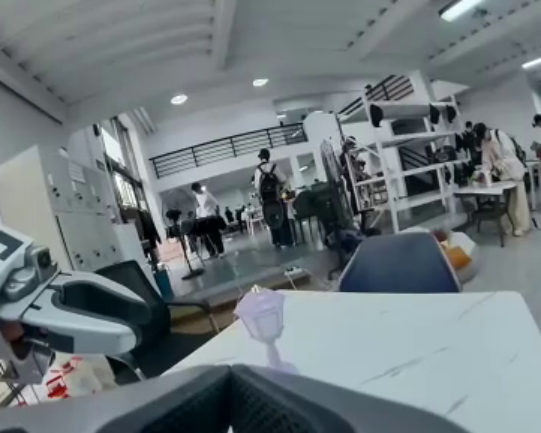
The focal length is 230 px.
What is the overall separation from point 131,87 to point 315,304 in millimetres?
2897

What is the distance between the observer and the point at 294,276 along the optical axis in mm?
2482

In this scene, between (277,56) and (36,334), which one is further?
(277,56)

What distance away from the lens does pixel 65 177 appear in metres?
1.203

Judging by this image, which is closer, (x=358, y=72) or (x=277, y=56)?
(x=277, y=56)

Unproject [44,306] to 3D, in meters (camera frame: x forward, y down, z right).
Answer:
(0.125, 0.071, -0.192)

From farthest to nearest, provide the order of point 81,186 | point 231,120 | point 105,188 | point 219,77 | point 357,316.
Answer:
point 231,120 > point 219,77 > point 105,188 > point 81,186 > point 357,316

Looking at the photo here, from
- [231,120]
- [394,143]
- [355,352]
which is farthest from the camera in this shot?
[231,120]

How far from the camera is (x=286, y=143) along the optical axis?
208.35 inches

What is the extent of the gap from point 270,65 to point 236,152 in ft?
8.008

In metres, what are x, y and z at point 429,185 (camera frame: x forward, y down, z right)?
(5.983, -0.991, 4.495)

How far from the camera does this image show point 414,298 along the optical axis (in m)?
0.508

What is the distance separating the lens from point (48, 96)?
62.40 inches

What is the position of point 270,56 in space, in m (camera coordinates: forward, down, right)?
(2.665, -2.043, 0.058)

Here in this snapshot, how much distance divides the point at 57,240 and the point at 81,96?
2.075 m

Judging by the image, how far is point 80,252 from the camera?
1.131 metres

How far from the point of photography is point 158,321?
1107 mm

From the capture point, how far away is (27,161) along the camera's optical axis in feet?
3.024

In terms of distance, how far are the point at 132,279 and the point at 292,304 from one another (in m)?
1.038

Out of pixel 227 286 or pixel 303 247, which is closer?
pixel 227 286

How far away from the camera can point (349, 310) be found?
21.30 inches

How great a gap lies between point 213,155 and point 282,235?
2427 mm

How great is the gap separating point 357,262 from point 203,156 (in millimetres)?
4492
